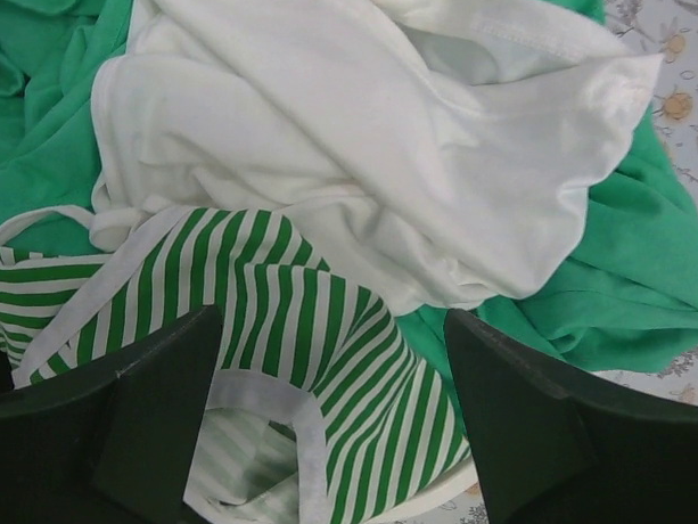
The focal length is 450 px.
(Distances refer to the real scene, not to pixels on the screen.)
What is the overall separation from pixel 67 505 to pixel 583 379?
94 millimetres

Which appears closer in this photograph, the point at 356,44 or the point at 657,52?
the point at 356,44

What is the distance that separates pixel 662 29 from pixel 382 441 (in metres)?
0.306

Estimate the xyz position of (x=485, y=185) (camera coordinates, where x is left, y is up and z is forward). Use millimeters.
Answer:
(-60, 34, 199)

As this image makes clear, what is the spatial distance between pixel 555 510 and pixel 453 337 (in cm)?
6.6

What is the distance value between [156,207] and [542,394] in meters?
0.164

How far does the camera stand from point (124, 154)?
186 mm

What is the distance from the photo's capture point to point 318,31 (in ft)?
0.627

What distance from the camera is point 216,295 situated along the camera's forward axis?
0.171 m

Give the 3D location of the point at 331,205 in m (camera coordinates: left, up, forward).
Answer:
(0.007, 0.024, 0.193)

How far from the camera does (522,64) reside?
0.197 meters

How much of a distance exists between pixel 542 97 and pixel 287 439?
0.610ft

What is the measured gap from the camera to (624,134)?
0.186 metres

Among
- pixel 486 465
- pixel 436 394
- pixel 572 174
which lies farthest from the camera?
pixel 436 394

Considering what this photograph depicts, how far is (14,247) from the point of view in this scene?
0.178m

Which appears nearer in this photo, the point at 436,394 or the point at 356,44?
the point at 356,44

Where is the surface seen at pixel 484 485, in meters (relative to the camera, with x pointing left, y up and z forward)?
(-0.034, -0.056, 0.112)

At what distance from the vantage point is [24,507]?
0.196 ft

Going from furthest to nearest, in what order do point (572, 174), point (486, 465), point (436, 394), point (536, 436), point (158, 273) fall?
point (436, 394), point (572, 174), point (158, 273), point (486, 465), point (536, 436)

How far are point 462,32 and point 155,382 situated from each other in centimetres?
19.3

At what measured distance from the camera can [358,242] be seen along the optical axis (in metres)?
0.202

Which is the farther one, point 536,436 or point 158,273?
point 158,273

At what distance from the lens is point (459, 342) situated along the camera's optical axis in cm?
13.4
